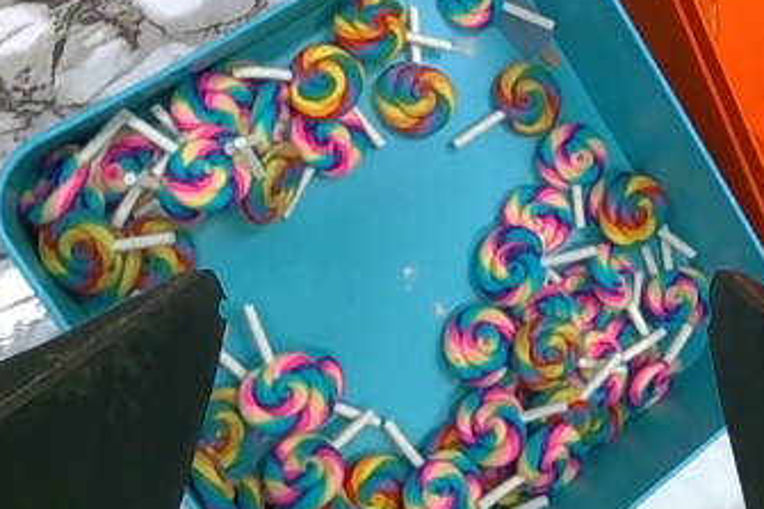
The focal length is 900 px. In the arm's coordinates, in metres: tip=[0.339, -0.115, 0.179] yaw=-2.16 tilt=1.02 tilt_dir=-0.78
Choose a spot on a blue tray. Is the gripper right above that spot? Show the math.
Blue tray: pixel (354, 281)
Going straight down, the gripper lands at: (338, 289)
Error right in the picture ≈ 0.006 m
Error up in the picture ≈ 0.003 m
Picture right, in the arm's axes = (cos(yaw), sin(yaw)) = (cos(-2.16), sin(-2.16)) = (-0.556, -0.831)
Picture up, in the arm's axes = (-sin(yaw), cos(yaw)) = (0.831, -0.556)
Move = error right · picture right + error up · picture up = 0.006 · (-0.556, -0.831) + 0.003 · (0.831, -0.556) = (-0.001, -0.007) m
New position = tip + move = (0.339, -0.115) + (-0.001, -0.007) = (0.338, -0.122) m
Distance to move = √((-0.001)² + (-0.007)²) = 0.007 m
Lined up (within 0.02 m)? 0.007 < 0.02, so yes
